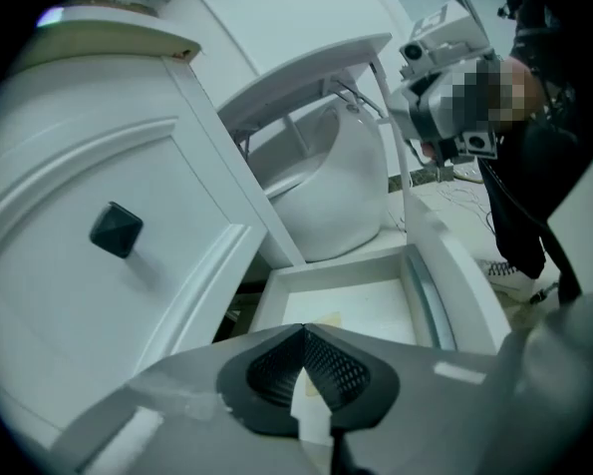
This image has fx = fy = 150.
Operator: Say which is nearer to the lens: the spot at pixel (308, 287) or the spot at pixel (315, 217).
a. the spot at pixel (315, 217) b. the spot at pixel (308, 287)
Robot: b
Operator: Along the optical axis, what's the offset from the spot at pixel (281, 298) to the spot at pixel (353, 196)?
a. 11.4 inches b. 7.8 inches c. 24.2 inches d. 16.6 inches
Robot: a
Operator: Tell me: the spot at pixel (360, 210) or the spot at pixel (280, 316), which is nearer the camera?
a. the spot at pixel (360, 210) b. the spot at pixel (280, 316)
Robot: b
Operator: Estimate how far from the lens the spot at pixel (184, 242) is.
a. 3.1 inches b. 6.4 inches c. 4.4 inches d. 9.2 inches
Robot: c
